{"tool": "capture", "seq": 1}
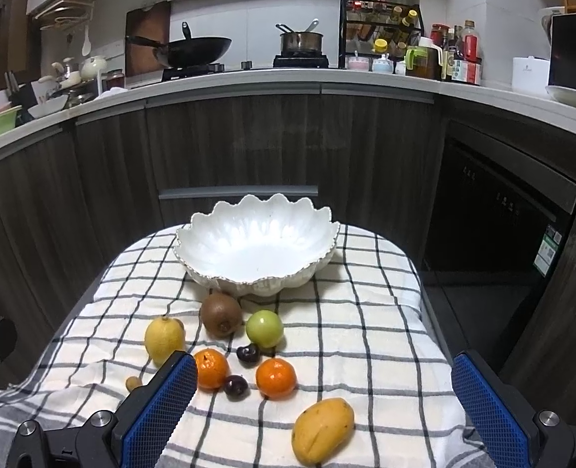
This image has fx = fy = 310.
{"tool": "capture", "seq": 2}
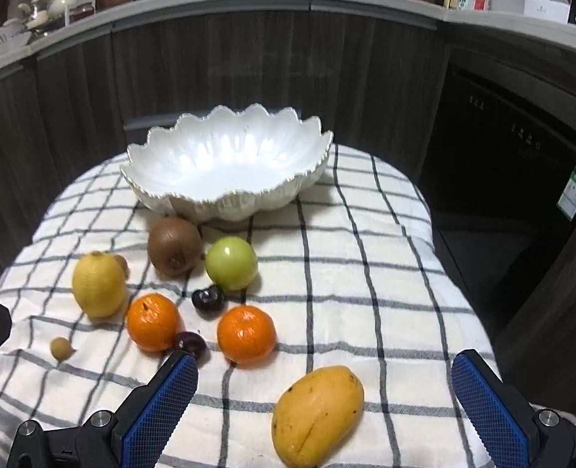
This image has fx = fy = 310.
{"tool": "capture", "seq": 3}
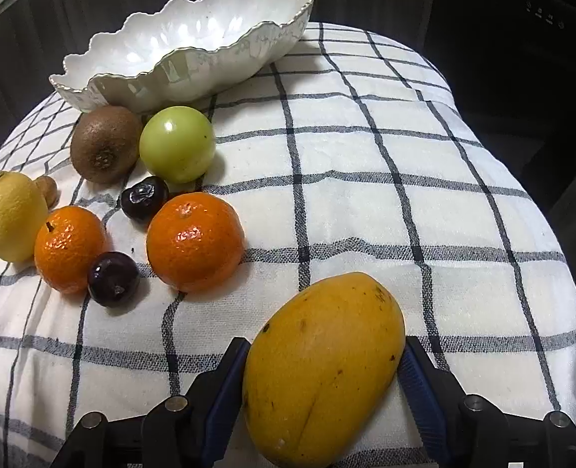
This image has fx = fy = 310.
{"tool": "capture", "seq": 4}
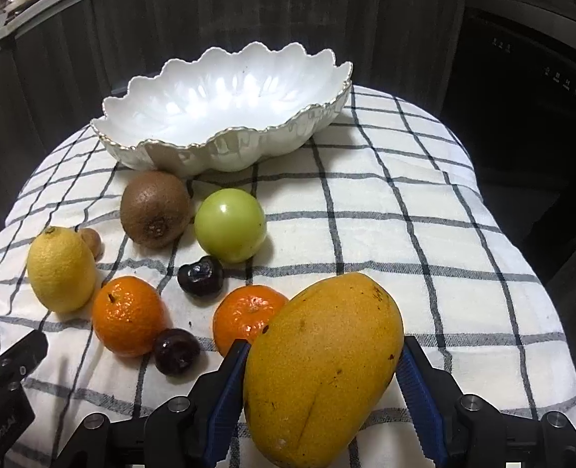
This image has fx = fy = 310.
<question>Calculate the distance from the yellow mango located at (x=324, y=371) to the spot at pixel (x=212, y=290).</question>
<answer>4.5 inches</answer>
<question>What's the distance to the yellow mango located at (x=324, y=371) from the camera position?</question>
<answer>3.3 inches</answer>
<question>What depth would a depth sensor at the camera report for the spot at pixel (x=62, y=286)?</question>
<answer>6.3 inches</answer>
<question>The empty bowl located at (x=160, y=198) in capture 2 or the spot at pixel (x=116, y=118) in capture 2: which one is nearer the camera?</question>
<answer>The empty bowl located at (x=160, y=198) in capture 2</answer>
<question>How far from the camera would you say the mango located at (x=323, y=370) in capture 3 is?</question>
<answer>3.3 inches</answer>
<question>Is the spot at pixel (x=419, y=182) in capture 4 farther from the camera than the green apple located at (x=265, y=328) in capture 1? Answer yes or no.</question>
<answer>No</answer>
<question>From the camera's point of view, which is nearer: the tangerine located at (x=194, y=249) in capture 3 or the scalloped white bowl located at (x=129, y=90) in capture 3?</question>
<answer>The tangerine</answer>
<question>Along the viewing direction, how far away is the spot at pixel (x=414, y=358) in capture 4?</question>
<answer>3.5 inches</answer>
